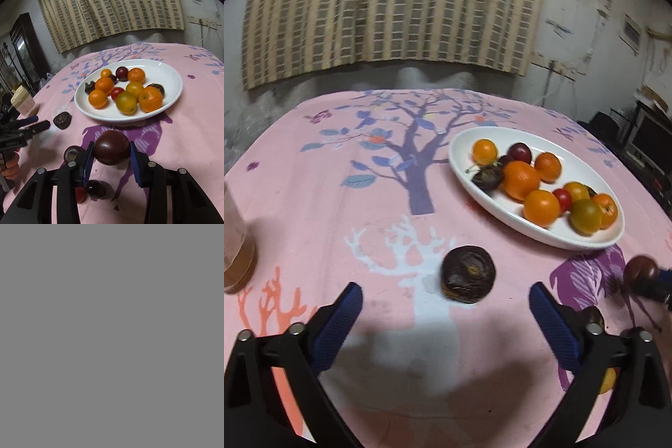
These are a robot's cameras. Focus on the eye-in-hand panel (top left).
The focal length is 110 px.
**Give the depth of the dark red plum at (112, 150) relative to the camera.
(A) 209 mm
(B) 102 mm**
B

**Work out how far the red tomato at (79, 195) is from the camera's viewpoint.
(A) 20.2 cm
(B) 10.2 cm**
B

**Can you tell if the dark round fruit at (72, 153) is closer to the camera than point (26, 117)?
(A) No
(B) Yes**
B

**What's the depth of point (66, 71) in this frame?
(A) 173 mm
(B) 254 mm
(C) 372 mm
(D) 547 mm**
D

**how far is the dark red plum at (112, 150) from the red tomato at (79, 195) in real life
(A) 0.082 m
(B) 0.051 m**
A

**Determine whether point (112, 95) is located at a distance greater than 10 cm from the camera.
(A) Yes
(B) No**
A

